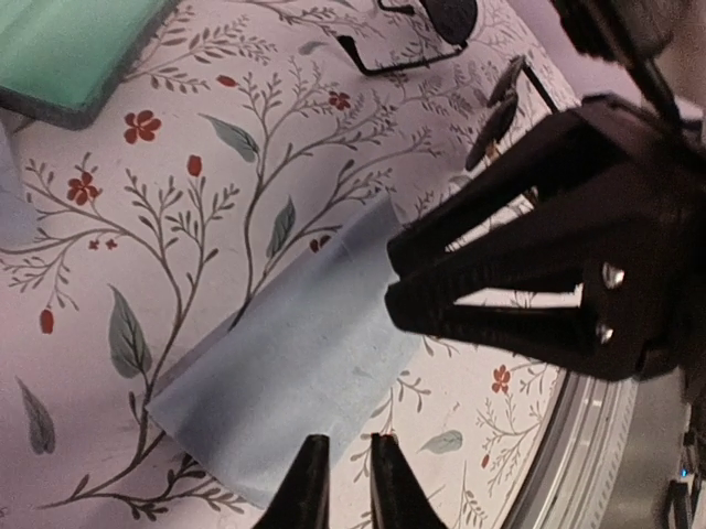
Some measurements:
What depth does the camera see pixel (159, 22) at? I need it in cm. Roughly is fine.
14
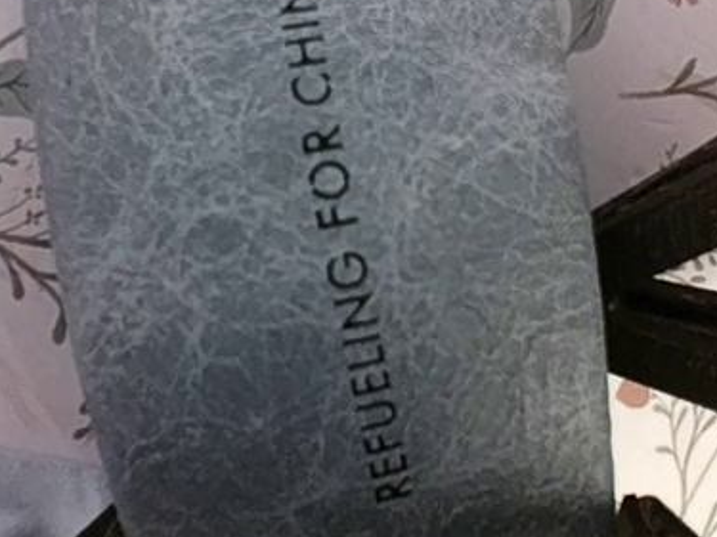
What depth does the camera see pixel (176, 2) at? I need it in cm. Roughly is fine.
7
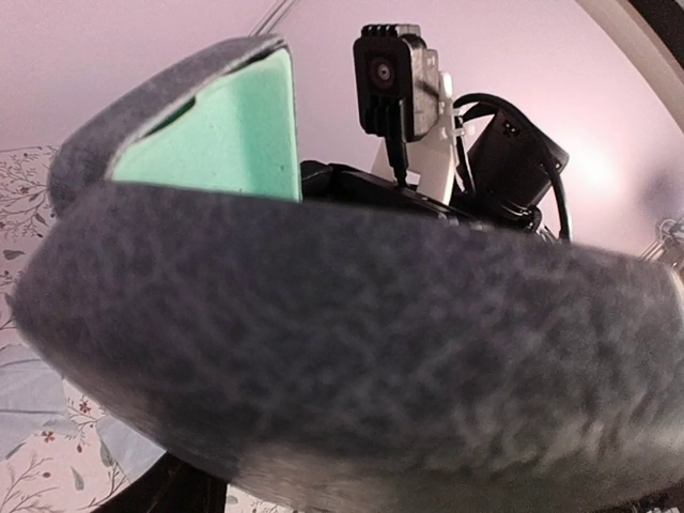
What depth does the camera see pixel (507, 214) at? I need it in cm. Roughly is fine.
21
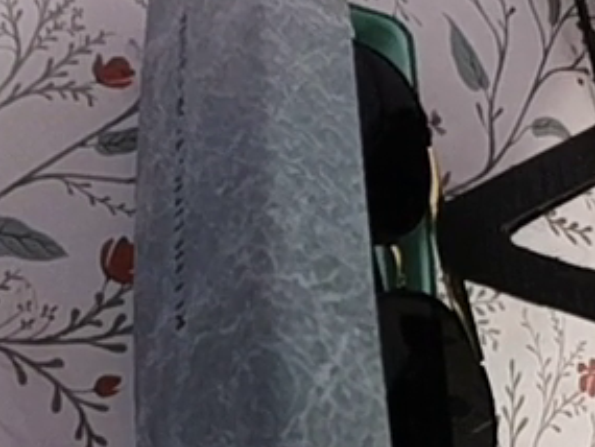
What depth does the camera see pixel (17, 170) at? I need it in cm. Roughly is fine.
17
